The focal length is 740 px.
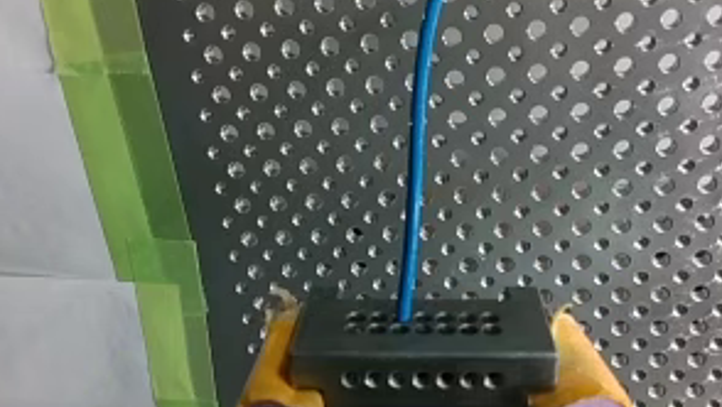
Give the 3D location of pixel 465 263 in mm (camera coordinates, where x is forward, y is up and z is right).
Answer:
(395, -32, 56)

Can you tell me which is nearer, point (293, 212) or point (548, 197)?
point (548, 197)

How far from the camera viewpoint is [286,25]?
14.49 inches

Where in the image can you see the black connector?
(423, 349)

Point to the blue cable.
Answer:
[416, 133]

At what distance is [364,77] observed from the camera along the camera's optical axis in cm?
36.9

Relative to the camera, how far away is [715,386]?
392 millimetres

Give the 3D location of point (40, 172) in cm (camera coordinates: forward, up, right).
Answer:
(42.3, 1.6, -17.6)

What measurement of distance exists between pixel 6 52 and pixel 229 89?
119 millimetres

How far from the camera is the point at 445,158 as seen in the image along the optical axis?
37.6cm

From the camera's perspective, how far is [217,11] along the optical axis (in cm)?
37.2

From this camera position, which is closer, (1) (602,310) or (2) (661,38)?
(2) (661,38)

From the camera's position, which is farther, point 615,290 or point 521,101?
point 615,290

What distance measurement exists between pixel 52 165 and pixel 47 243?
5.0cm

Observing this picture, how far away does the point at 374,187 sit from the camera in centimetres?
38.8

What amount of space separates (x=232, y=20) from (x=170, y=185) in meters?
0.10

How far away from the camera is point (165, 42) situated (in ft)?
1.25

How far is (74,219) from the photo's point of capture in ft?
1.41

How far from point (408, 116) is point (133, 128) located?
14.7 centimetres
